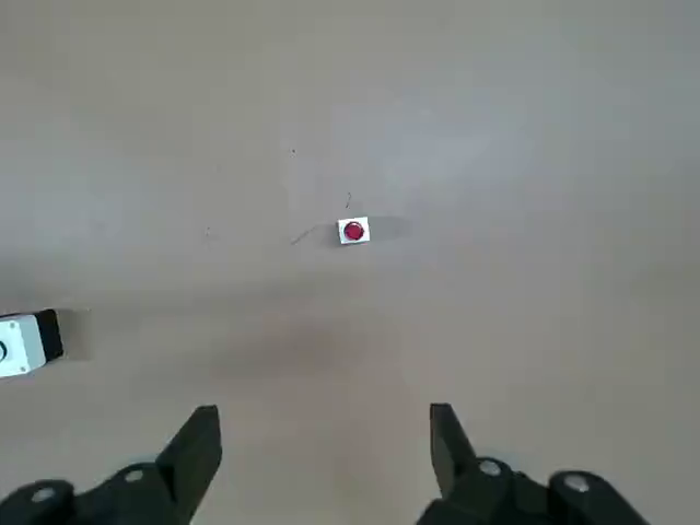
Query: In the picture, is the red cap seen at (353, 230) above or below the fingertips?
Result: Above.
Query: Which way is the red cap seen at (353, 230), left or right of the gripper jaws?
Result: Right.
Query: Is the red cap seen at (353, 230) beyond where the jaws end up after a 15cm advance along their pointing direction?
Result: yes
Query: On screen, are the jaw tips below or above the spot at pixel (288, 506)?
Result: Above.
